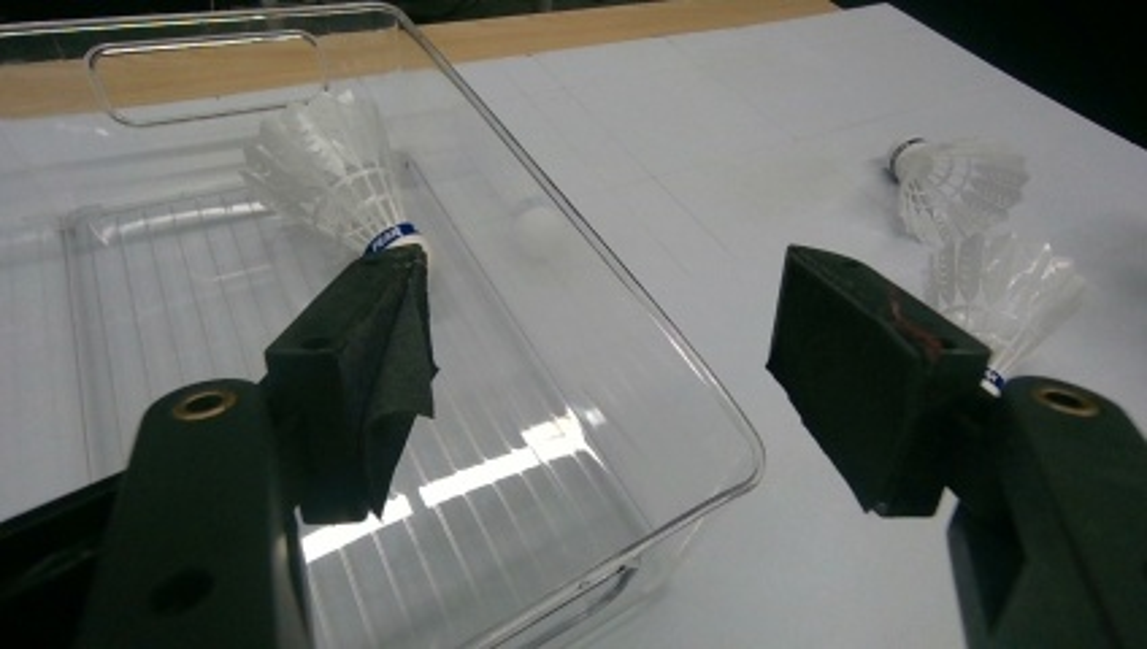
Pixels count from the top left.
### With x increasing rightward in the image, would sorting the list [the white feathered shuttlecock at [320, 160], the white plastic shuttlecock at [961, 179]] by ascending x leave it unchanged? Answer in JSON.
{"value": "yes"}

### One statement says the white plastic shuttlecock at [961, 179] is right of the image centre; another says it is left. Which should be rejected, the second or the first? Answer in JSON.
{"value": "the second"}

